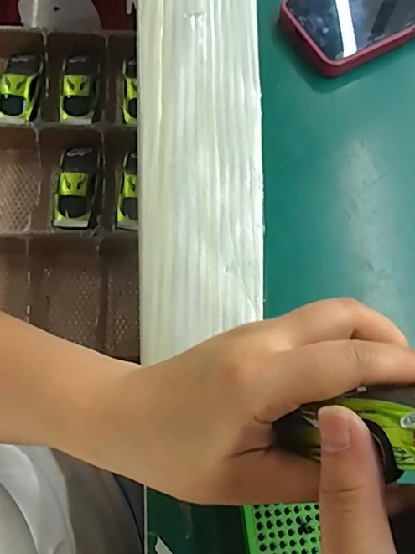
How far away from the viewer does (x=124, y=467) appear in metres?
0.199

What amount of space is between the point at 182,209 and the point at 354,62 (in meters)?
0.188

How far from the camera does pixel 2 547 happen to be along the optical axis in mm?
235

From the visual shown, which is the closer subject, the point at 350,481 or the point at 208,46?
the point at 350,481

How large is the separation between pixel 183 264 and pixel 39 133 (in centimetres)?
36.9

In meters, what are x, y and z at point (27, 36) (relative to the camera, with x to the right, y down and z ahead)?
(-0.246, -0.325, 0.689)

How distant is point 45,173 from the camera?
24.83 inches

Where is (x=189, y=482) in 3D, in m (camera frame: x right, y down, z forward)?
(-0.007, 0.082, 0.180)

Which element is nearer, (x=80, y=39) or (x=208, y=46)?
(x=208, y=46)

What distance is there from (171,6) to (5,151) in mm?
341

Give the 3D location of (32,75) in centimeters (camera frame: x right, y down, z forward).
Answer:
(-23.0, -26.2, 65.6)

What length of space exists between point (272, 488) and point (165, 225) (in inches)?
8.87

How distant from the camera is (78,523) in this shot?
1.159 feet

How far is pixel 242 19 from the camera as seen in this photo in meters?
0.423

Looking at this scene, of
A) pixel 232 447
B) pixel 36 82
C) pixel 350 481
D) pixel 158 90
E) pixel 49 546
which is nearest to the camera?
pixel 350 481

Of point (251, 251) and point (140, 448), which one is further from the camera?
point (251, 251)

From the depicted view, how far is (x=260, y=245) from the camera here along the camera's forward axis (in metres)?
0.348

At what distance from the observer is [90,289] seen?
0.591 m

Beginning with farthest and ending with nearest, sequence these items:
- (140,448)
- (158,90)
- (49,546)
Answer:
(158,90), (49,546), (140,448)

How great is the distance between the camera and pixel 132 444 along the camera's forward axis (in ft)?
0.628

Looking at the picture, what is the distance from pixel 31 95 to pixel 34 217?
0.178m

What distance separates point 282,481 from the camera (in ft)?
0.567

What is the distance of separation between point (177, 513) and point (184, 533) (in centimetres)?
1.3
